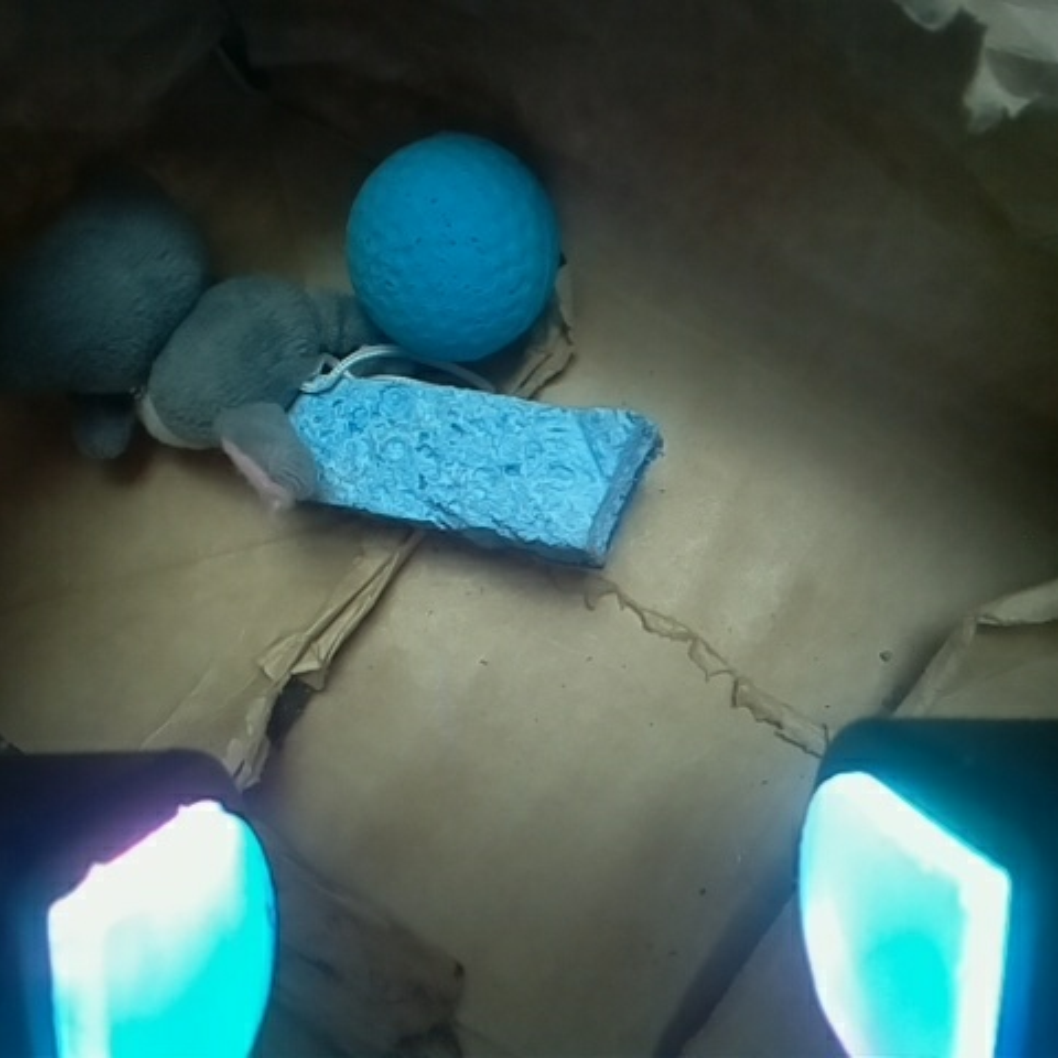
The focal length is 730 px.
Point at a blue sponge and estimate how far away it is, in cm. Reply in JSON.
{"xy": [505, 472], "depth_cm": 12.9}
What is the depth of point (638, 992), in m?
0.143
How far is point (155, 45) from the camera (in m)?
0.136
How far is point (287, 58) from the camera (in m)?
0.152
